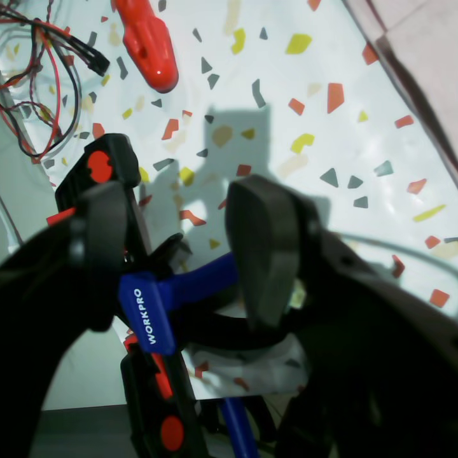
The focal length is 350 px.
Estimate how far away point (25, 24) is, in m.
0.272
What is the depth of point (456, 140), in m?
0.152
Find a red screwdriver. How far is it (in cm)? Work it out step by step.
Pixel: (147, 41)
Endpoints: (127, 50), (170, 37)
Size in pixels = √((170 − 127)² + (50 − 37)²) = 45 px
True size ≈ 2.6 cm
Depth = focal length × true size ÷ size in pixels = 350 × 2.6 ÷ 45 = 20.2 cm
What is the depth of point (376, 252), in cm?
17.9
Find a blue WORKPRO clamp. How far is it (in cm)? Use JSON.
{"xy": [147, 312], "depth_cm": 23.6}
